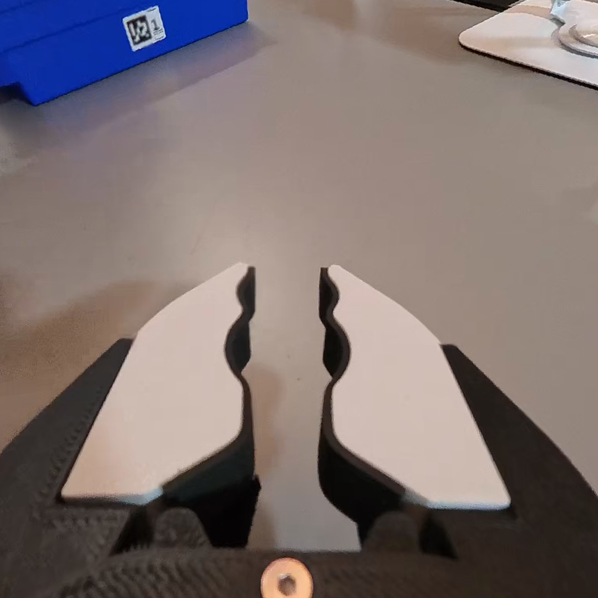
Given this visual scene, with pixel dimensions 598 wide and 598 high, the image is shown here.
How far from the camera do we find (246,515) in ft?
0.542

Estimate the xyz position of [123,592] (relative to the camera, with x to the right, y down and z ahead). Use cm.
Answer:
(-2.1, 3.4, 4.9)

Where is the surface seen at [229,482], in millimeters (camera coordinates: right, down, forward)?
(-12, 31, 72)

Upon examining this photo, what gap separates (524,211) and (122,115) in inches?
13.28

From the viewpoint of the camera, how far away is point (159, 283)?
9.61 inches

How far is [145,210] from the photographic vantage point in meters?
0.287

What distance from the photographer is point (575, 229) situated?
251 millimetres

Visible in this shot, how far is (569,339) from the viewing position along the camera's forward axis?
0.206m

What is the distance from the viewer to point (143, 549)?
0.214 feet

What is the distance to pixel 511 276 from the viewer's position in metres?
0.232

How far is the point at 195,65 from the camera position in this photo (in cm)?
43.1

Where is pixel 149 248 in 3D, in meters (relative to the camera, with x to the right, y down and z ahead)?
(-0.094, -0.032, 0.264)

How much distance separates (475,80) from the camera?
0.370m
